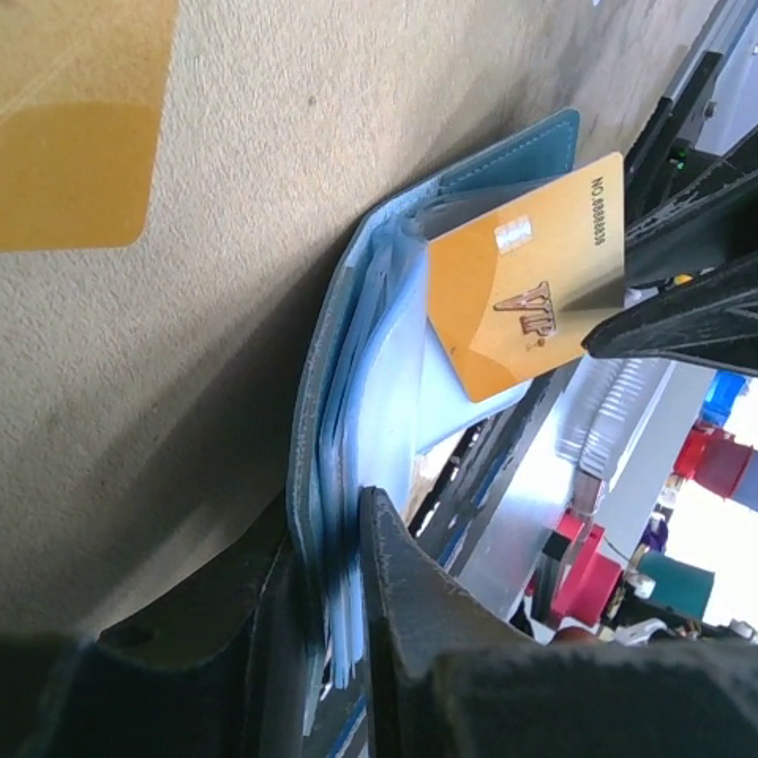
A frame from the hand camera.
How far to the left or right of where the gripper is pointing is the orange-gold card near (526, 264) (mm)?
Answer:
47 mm to the right.
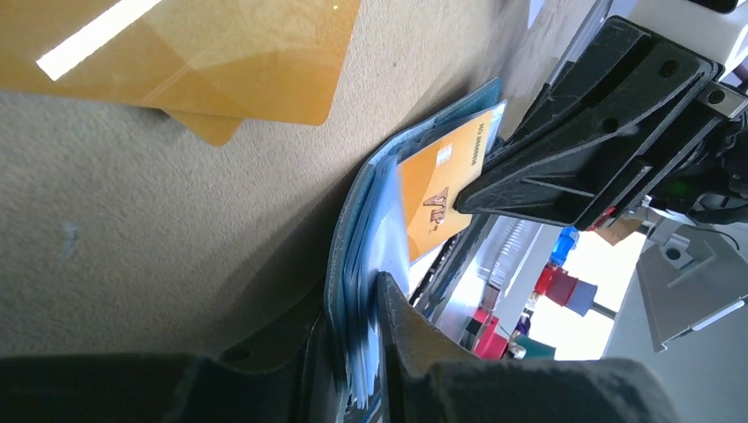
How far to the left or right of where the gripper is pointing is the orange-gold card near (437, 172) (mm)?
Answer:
34 mm to the right.
